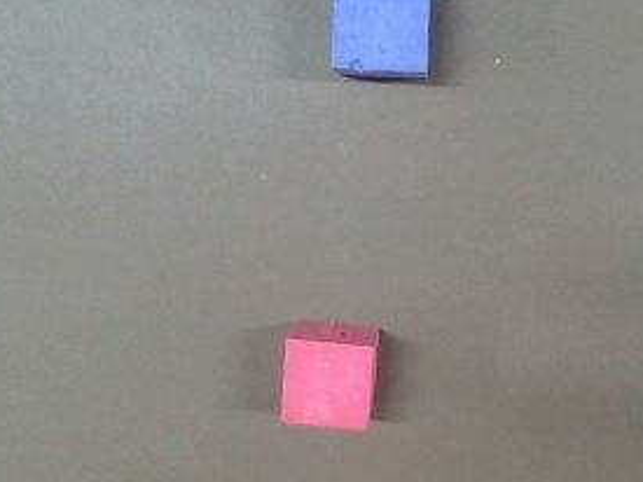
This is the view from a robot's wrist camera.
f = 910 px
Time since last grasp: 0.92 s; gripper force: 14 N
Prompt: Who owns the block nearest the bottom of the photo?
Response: The photo can't show who owns that block, so I can't tell.

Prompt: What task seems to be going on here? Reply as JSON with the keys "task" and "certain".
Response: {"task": "possibly picking up or arranging blocks", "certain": false}

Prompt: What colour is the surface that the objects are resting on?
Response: The surface is a brownish grey.

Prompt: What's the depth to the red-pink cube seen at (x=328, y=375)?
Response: ~60.6 cm

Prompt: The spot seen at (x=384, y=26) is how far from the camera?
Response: ~57.8 cm

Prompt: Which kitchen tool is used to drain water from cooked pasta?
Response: A colander

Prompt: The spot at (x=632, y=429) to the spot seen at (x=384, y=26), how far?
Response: ~33.8 cm

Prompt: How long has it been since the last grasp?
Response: 0.92 s

